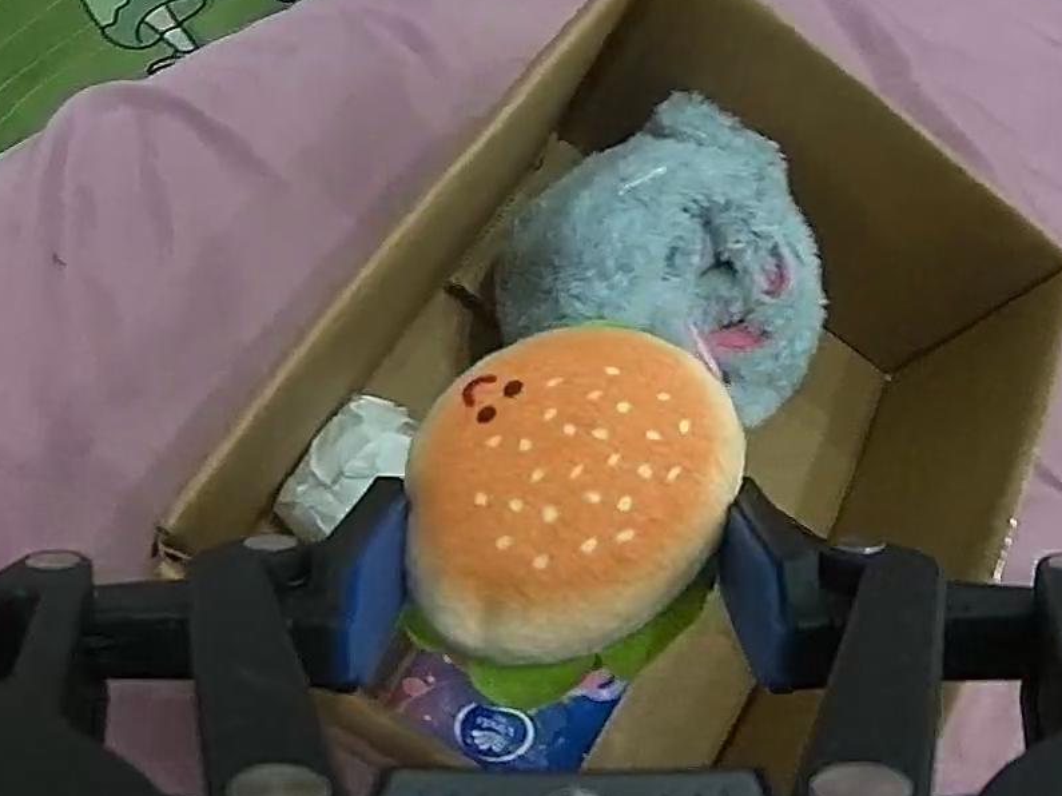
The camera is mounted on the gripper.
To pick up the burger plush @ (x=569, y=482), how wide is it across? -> Around 4.3 cm
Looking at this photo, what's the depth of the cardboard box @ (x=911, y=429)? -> Around 28.0 cm
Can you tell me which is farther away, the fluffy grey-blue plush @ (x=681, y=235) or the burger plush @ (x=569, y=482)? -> The fluffy grey-blue plush
